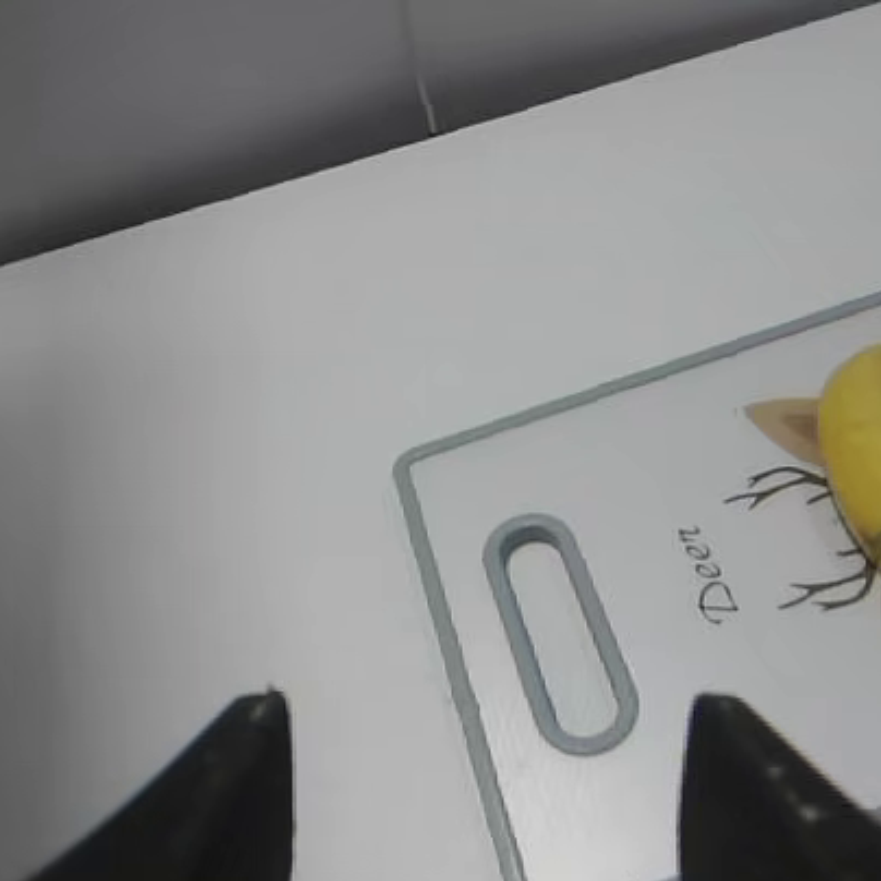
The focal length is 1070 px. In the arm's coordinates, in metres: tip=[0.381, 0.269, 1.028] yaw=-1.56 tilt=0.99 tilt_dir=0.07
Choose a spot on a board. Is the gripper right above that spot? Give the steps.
Board: at (635, 546)
Where the gripper would land: below the image
Gap right in the image: about 0.043 m
Gap up in the image: about 0.195 m
Image right, in the arm's axes = (cos(yaw), sin(yaw)) = (cos(-1.56), sin(-1.56)) = (0.011, -1.000)
Image up, in the arm's axes = (-sin(yaw), cos(yaw)) = (1.000, 0.011)
Move = gap right * image right + gap up * image up = 0.043 * (0.011, -1.000) + 0.195 * (1.000, 0.011) = (0.195, -0.041) m
New position = tip + move = (0.381, 0.269) + (0.195, -0.041) = (0.576, 0.228) m
Length of the move = sqrt(0.195^2 + (-0.041)^2) = 0.199 m
Lined up (within 0.02 m)? 0.199 >= 0.02, so no
